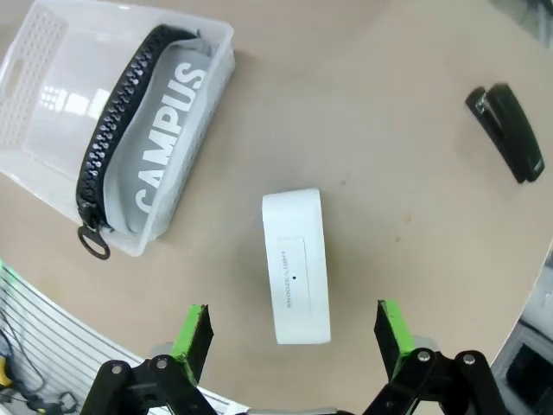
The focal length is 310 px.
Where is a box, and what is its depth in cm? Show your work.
Pixel: (296, 264)
Edge pixels: (268, 270), (326, 265)
Size in the image = sqrt((326 - 268)^2 + (270 - 265)^2) = 58 px
True size ≈ 4.6 cm
Depth = focal length * true size / size in the image = 310 * 4.6 / 58 = 24.6 cm
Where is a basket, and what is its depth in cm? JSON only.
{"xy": [48, 61], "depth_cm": 30.8}
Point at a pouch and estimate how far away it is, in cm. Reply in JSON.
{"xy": [160, 138], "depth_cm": 27.1}
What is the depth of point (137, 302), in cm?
33.6
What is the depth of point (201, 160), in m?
0.316
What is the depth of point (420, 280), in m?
0.311
